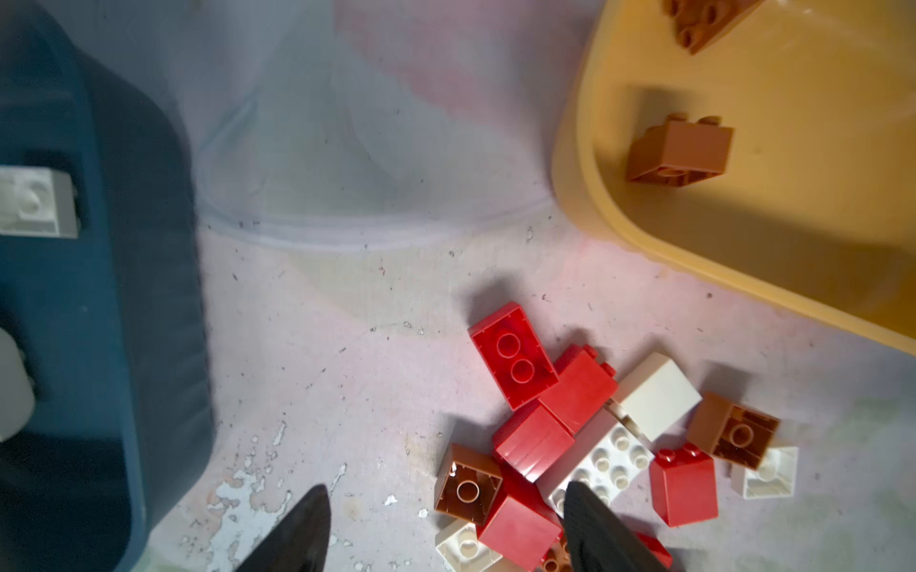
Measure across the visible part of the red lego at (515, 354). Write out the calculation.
Physical size ≈ 3.2 cm
Opposite edges: (489, 369), (539, 341)
Apparent size = √((539 - 489)² + (369 - 341)²) = 57 px
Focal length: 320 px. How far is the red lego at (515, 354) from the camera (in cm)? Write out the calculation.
Distance = focal length × physical size / apparent size = 320 × 3.2 / 57 = 18.0 cm
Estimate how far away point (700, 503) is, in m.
0.201
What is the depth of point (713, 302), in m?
0.198
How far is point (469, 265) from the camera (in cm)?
19.2
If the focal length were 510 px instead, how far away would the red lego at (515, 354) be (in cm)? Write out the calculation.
Distance = focal length × physical size / apparent size = 510 × 3.2 / 57 = 28.6 cm
